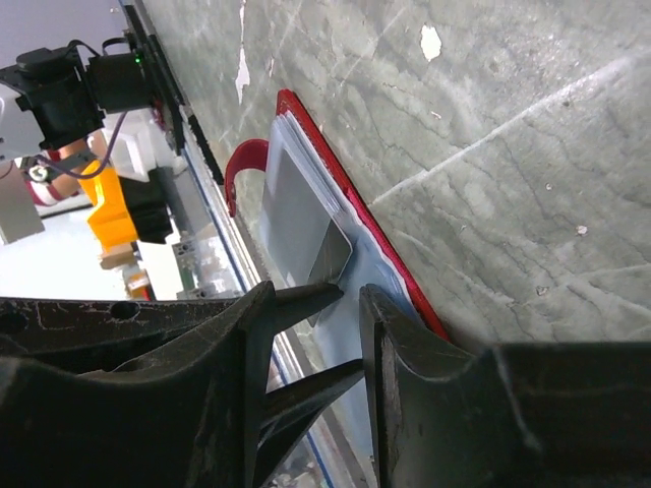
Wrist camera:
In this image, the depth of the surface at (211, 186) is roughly 398 mm.
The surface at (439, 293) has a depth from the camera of 123 mm.
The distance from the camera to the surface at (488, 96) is 86 mm.
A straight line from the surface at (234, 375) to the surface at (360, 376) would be 74 mm long.
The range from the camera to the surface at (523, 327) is 97 mm.
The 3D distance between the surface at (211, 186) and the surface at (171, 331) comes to 273 mm.
